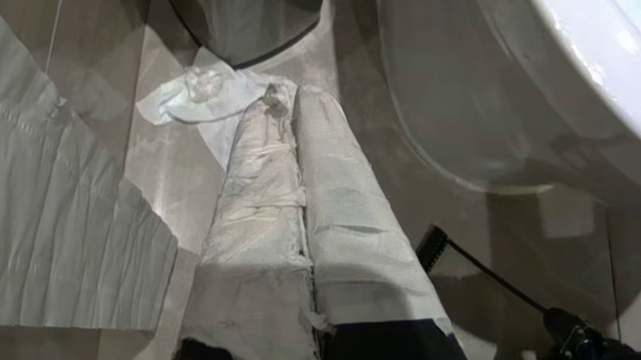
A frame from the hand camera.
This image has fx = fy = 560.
Could you check if the spot at pixel (555,248) is closer to the camera than 1600 mm? Answer yes or no. Yes.
How far is the spot at pixel (158,263) from me, looking through this camera? Measure in mm. No need to be exact. 548
Which one is more in the foreground, the spot at pixel (83,31) or the spot at pixel (228,111)? spot at pixel (83,31)
